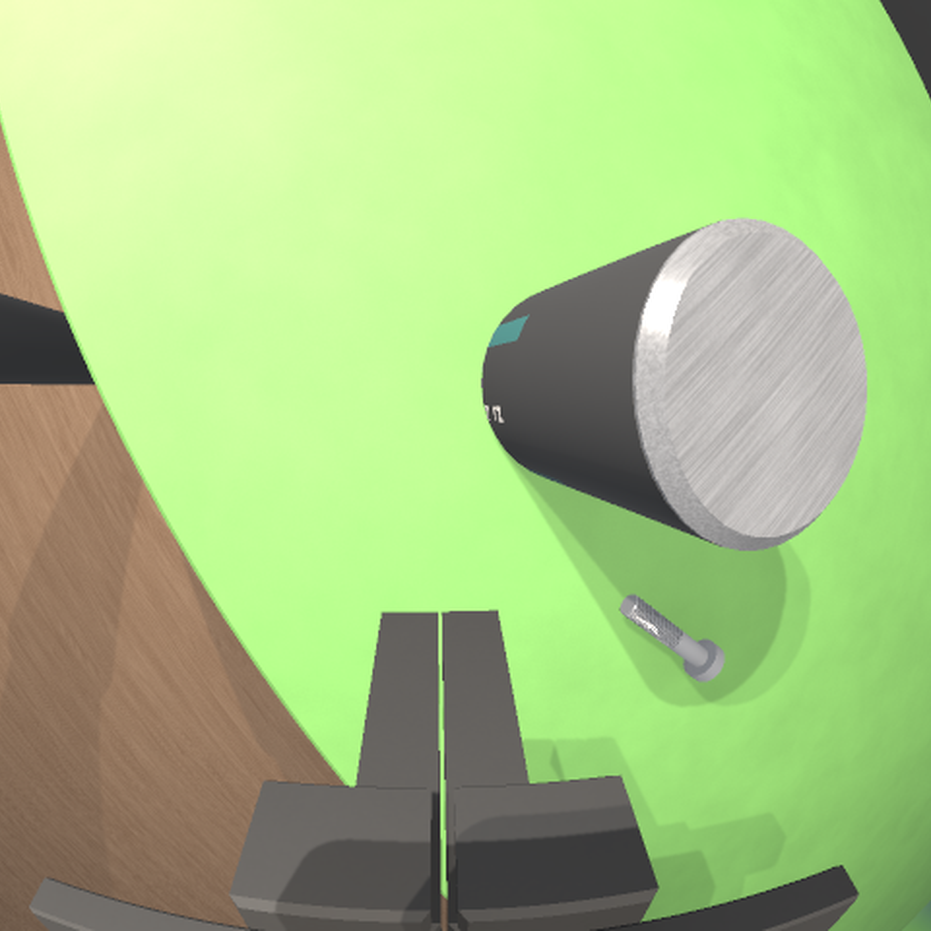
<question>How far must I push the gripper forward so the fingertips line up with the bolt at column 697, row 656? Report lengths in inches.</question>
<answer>3.6in</answer>
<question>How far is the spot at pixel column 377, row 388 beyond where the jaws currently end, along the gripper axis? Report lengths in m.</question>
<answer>0.098m</answer>
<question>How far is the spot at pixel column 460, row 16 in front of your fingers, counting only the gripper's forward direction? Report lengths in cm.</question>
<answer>13.2cm</answer>
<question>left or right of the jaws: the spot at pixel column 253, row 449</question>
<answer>left</answer>
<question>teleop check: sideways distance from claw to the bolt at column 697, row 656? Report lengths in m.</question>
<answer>right 0.117m</answer>
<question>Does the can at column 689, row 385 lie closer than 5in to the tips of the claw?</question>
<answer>yes</answer>
